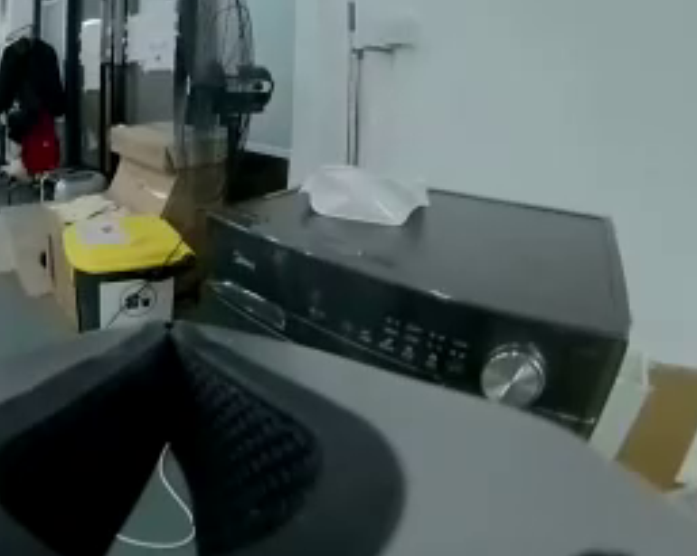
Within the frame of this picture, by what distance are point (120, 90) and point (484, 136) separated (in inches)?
93.24

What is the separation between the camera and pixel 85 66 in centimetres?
246.9

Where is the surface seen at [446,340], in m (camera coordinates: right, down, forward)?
(0.109, 0.070, 0.508)

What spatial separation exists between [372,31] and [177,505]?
4.799 ft

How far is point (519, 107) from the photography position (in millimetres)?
1061

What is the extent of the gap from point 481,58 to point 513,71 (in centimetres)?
9.4

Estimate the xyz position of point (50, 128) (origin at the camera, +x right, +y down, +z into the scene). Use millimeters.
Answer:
(-2291, -1061, 2472)

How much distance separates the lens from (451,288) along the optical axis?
512 mm

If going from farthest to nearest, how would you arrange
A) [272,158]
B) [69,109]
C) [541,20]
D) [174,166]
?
1. [69,109]
2. [272,158]
3. [174,166]
4. [541,20]

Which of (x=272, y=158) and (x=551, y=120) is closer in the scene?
(x=551, y=120)

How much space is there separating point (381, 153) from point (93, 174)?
1455 mm

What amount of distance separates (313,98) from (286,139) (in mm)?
534

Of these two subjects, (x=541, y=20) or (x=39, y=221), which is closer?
(x=541, y=20)

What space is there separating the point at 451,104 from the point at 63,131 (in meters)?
3.201

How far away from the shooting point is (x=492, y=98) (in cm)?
108.3

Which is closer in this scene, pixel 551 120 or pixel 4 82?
pixel 551 120

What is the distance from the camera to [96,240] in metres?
1.126

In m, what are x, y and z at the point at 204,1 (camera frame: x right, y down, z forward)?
(-0.656, -1.409, 1.698)

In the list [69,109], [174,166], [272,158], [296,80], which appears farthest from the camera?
[69,109]

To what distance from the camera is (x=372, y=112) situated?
124.5cm

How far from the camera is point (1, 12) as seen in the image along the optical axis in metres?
2.500

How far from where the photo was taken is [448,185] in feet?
4.016

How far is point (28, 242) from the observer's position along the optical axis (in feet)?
6.682
